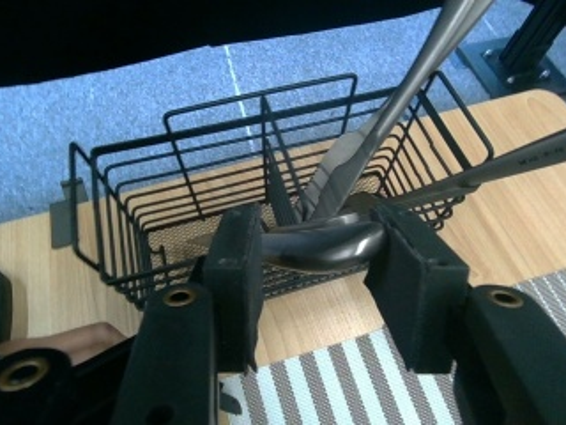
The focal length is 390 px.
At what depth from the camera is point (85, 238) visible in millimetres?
327

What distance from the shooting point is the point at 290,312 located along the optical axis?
0.990ft

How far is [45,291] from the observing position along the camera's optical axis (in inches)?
12.00

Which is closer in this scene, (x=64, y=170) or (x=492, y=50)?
(x=64, y=170)

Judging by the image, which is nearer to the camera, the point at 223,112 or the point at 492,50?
the point at 223,112

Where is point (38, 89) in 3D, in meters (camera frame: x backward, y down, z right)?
(-1.263, -0.409, -0.814)

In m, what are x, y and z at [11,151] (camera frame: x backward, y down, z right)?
(-1.139, -0.183, -0.814)

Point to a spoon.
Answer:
[324, 243]

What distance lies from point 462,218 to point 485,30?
1.456 m

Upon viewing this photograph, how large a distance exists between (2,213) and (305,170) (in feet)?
3.422

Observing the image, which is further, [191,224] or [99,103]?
[99,103]

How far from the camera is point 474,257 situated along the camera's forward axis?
1.075 feet

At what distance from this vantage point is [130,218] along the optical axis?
10.47 inches

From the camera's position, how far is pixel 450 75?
134.4 cm

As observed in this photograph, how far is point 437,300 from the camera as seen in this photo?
75 mm

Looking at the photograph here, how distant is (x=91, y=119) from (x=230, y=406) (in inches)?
46.98

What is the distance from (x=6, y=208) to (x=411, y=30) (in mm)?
1487

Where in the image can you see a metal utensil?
(367,147)

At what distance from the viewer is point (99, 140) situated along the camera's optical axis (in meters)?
1.170

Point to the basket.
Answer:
(262,190)
